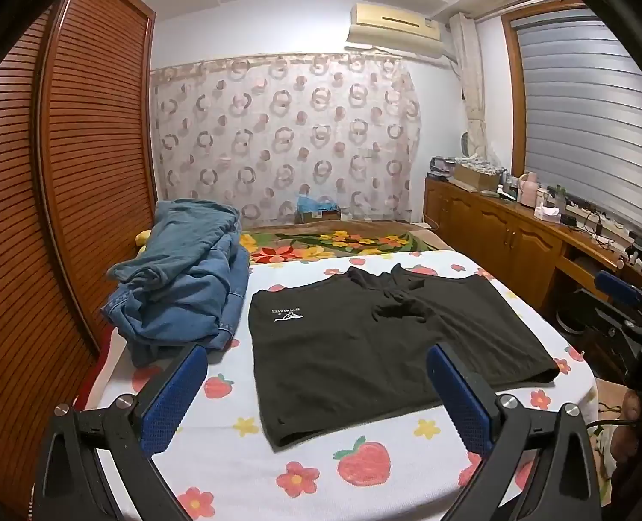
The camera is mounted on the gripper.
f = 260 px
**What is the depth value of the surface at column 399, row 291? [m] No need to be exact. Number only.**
0.40

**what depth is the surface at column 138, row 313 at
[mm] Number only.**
233

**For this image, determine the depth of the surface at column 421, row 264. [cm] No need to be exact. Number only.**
50

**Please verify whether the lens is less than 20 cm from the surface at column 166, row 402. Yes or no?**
yes

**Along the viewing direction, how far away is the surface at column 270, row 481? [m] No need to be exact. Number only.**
0.15

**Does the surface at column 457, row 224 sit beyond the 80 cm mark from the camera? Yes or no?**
yes

